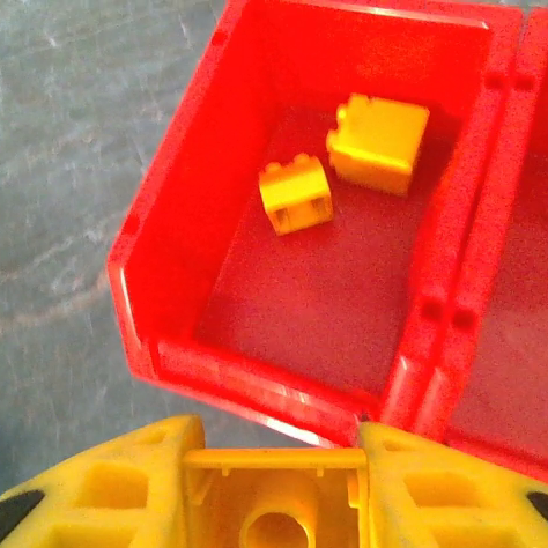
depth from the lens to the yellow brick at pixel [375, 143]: 213 millimeters
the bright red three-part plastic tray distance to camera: 221 millimeters
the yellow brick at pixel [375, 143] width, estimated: 40 millimeters
